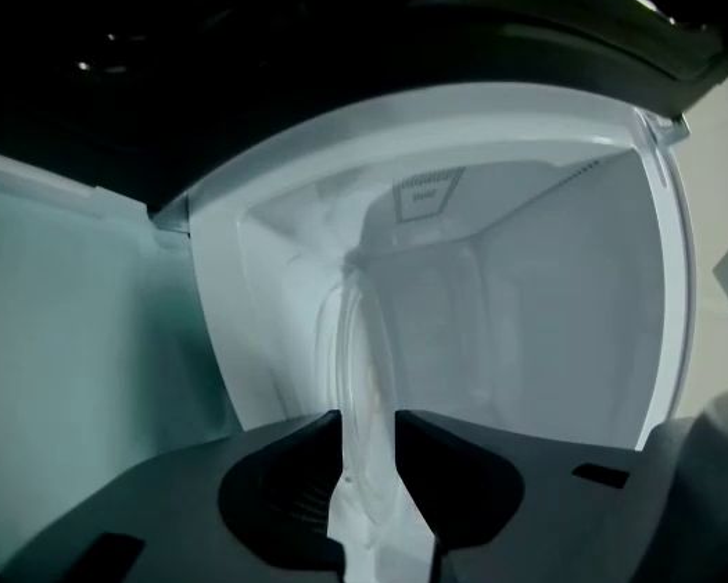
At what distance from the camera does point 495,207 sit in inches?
7.24

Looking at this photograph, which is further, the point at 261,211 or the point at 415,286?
the point at 415,286

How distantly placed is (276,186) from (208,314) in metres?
0.060

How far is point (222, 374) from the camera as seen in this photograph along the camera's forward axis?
7.9 cm

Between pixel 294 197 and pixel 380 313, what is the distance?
0.852 feet

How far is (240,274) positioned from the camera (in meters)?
0.074

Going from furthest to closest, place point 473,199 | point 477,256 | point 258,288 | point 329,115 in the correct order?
point 477,256, point 473,199, point 258,288, point 329,115

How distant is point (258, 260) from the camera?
0.083m

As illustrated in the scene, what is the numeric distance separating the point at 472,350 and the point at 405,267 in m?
0.167

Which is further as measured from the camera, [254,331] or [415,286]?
[415,286]

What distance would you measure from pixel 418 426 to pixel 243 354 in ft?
0.252

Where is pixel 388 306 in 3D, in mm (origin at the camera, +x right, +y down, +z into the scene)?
(39, 22, 319)

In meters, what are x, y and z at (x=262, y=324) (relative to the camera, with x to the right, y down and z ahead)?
(-0.042, 0.013, 0.080)

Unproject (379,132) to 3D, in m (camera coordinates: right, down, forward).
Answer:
(0.005, -0.051, 0.059)

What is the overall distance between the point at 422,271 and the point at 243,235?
0.877 ft

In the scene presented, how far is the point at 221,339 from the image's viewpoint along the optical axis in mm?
78

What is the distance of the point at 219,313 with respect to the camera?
0.077m

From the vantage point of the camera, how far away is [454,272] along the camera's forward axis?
11.67 inches

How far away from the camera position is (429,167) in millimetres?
74

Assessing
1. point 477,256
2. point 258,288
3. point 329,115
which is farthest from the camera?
point 477,256

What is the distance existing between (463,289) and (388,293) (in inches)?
4.44

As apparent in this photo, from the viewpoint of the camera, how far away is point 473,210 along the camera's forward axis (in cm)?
20.4

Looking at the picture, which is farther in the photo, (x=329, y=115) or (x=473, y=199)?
(x=473, y=199)
